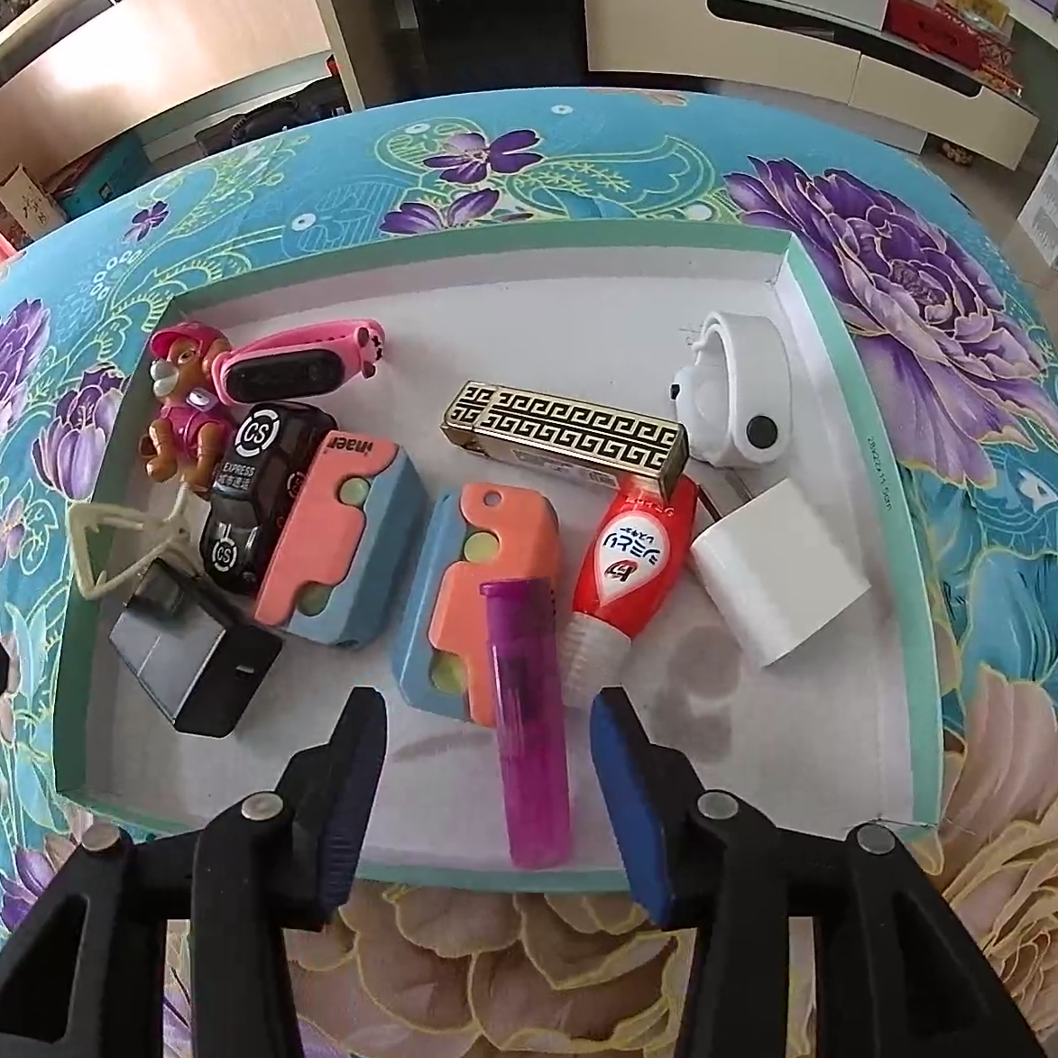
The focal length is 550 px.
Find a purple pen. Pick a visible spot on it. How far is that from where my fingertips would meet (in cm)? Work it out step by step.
Where the fingertips would meet: at (488, 713), depth ≈ 12.9 cm
Purple pen: at (519, 606), depth ≈ 13.4 cm
Forward = object depth - fingertip depth = 13.4 - 12.9 = 0.5 cm
Right of the fingertips ≈ 0.7 cm
Down from the fingertips ≈ -2.5 cm
Total distance = sqrt(forward^2 + right^2 + down^2) = sqrt(0.5^2 + 0.7^2 + (-2.5)^2) = 2.6 cm
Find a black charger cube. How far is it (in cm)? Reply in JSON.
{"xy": [197, 658], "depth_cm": 15.2}
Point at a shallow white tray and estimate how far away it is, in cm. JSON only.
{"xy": [829, 740], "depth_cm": 14.5}
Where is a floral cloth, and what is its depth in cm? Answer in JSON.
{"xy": [433, 997], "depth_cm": 13.6}
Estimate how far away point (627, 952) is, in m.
0.133
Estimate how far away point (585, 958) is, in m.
0.135
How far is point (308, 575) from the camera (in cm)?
16.6
